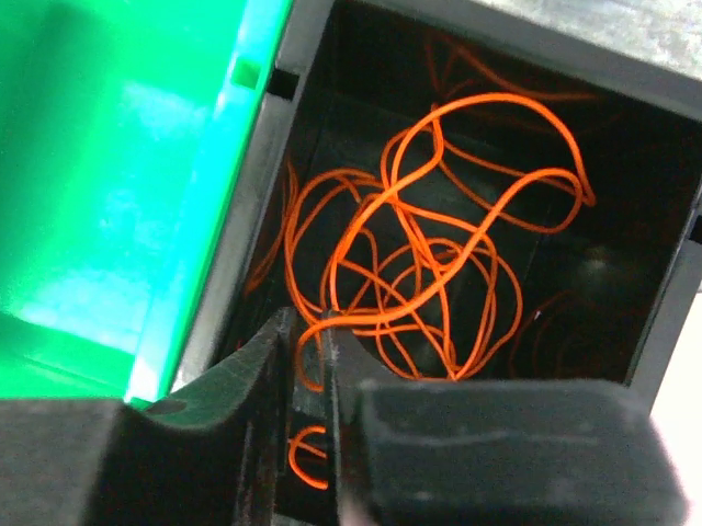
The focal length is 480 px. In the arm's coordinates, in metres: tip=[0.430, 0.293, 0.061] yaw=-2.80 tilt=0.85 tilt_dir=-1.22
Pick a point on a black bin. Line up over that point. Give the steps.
Black bin: at (622, 164)
Where the gripper would land: (314, 304)
Offset right in the image ≈ 0.096 m
Offset up in the image ≈ 0.048 m
Image right, in the arm's axes = (cos(yaw), sin(yaw)) = (cos(-2.80), sin(-2.80)) = (-0.942, -0.335)
Image up, in the arm's axes = (-sin(yaw), cos(yaw)) = (0.335, -0.942)
Move = offset right × image right + offset up × image up = 0.096 × (-0.942, -0.335) + 0.048 × (0.335, -0.942) = (-0.074, -0.077) m
Goal = tip + move = (0.430, 0.293) + (-0.074, -0.077) = (0.356, 0.216) m
Distance to move = √((-0.074)² + (-0.077)²) = 0.107 m
Lined up before the move (within 0.02 m)? 0.107 ≥ 0.02, so no
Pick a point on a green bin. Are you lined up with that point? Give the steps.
Green bin: at (53, 164)
Where the gripper would land: (314, 304)
Offset right in the image ≈ -0.106 m
Offset up in the image ≈ 0.056 m
Image right, in the arm's axes = (cos(yaw), sin(yaw)) = (cos(-2.80), sin(-2.80)) = (-0.942, -0.335)
Image up, in the arm's axes = (-sin(yaw), cos(yaw)) = (0.335, -0.942)
Move = offset right × image right + offset up × image up = -0.106 × (-0.942, -0.335) + 0.056 × (0.335, -0.942) = (0.119, -0.017) m
Goal = tip + move = (0.430, 0.293) + (0.119, -0.017) = (0.549, 0.276) m
Distance to move = √(0.119² + (-0.017)²) = 0.120 m
Lined up (within 0.02 m)? 0.120 ≥ 0.02, so no
